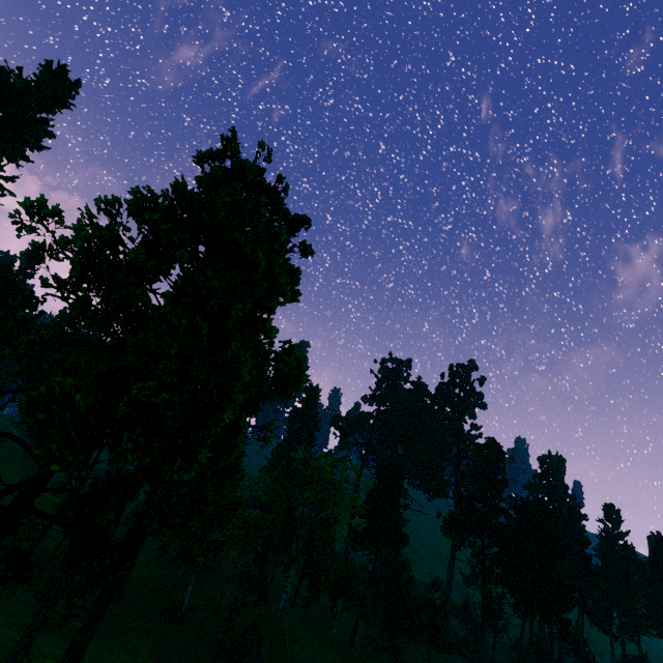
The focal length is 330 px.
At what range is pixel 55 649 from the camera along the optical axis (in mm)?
26531

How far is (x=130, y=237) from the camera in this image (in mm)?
14938

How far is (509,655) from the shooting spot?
6150cm

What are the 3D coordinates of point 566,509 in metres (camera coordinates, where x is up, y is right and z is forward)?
(-41.00, 54.15, 76.50)

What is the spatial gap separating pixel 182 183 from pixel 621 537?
102736 millimetres

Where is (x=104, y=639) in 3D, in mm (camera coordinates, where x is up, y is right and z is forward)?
(-29358, -21661, 31578)

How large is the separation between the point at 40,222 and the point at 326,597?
8114 centimetres

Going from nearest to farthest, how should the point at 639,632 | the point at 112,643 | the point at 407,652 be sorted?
the point at 112,643, the point at 407,652, the point at 639,632

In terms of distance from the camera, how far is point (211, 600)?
45125 millimetres

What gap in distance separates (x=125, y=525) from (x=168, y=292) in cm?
6533

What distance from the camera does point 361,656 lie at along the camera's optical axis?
44.9m

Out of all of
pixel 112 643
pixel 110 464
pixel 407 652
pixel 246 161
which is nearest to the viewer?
pixel 110 464

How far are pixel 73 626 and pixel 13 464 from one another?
47682mm

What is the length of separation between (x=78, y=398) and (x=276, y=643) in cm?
4353

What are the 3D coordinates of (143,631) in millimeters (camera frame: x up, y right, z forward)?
(-31438, -19710, 34750)

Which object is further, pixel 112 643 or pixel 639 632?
pixel 639 632

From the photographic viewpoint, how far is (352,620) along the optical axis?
59.0 m

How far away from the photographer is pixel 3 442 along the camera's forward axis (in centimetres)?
6184

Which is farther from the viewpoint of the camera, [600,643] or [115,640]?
[600,643]

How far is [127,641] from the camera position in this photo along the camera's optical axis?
107 ft

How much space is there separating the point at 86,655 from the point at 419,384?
223 feet

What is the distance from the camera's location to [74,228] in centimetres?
1308
